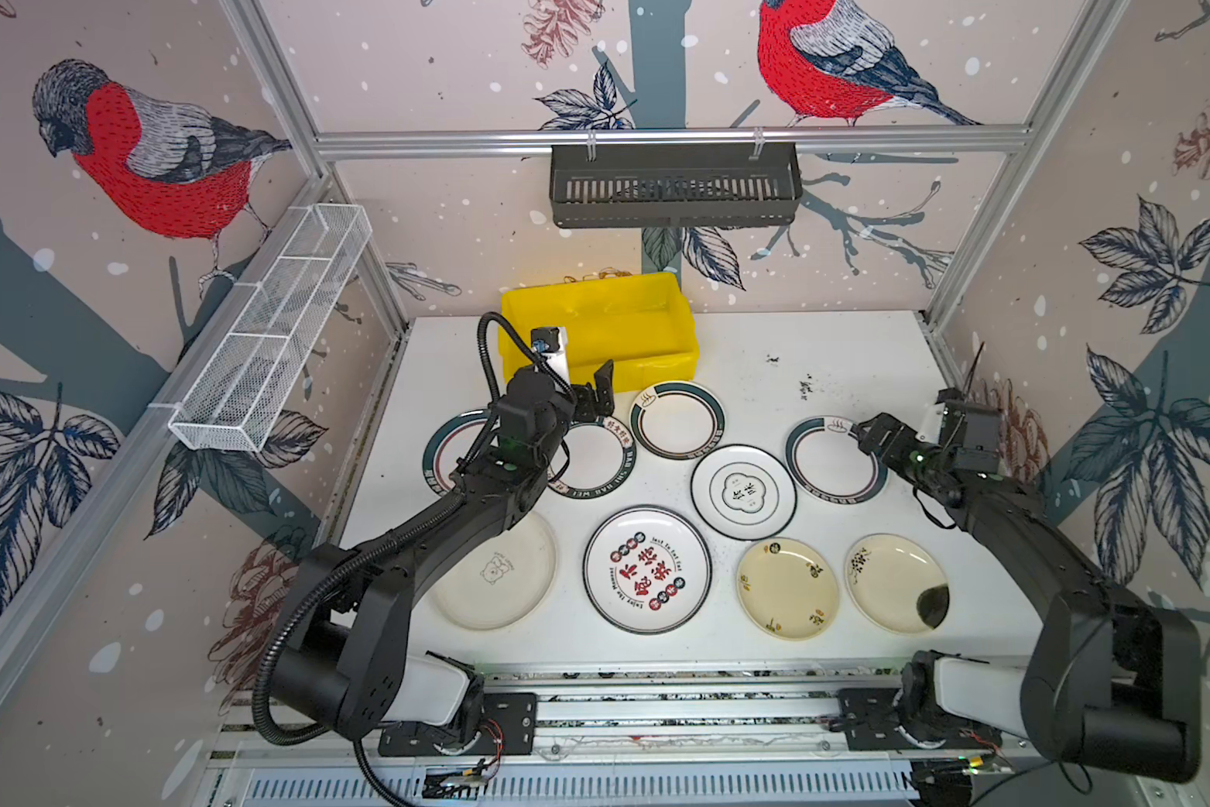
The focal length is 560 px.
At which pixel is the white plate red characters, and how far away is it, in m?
(647, 569), 0.880 m
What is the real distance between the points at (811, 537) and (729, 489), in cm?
15.1
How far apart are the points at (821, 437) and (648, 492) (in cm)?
34.2
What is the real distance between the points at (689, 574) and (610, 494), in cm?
18.3
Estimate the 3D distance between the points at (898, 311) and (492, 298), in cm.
90.9
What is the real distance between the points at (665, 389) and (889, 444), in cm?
43.5
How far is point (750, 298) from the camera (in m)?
1.264
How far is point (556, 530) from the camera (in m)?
0.930
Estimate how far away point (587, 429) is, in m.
1.054
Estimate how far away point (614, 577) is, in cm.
87.2
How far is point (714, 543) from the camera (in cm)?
91.3
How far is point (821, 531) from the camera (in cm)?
93.1
